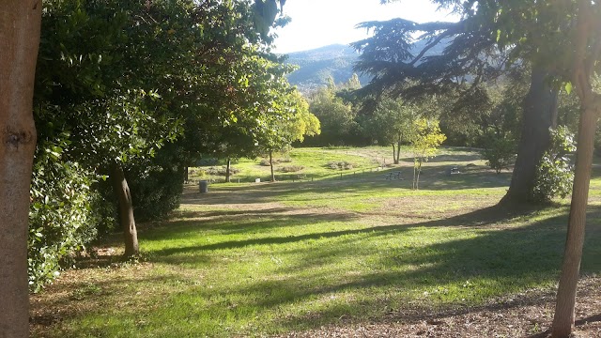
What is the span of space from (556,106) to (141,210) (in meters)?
13.8

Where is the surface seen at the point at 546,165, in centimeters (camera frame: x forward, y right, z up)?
(1573, 769, 10)

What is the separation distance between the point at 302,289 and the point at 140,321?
2.48 meters

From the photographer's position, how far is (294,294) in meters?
7.30

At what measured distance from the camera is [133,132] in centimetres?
742

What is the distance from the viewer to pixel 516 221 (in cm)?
1504

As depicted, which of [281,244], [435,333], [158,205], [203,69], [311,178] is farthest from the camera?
[311,178]

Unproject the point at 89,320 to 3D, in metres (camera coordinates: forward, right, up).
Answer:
(6.15, -2.58, -1.86)

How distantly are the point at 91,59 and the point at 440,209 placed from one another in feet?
50.8

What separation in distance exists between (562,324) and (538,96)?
44.1 ft

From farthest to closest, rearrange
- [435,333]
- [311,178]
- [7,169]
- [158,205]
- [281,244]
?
[311,178] > [158,205] > [281,244] > [435,333] > [7,169]

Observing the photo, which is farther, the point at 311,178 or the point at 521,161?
the point at 311,178

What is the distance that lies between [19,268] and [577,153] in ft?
14.5

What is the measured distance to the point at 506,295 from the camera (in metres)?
6.72

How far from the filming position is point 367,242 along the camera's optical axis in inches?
471

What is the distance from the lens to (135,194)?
14812 mm

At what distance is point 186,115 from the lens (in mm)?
9773

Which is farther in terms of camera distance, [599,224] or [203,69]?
[599,224]

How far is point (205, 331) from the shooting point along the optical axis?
18.4 ft

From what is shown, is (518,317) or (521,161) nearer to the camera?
(518,317)

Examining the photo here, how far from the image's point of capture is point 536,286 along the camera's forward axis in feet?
23.4

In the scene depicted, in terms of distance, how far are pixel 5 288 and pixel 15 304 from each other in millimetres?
125

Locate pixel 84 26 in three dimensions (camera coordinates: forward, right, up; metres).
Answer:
(5.58, -2.39, 1.58)
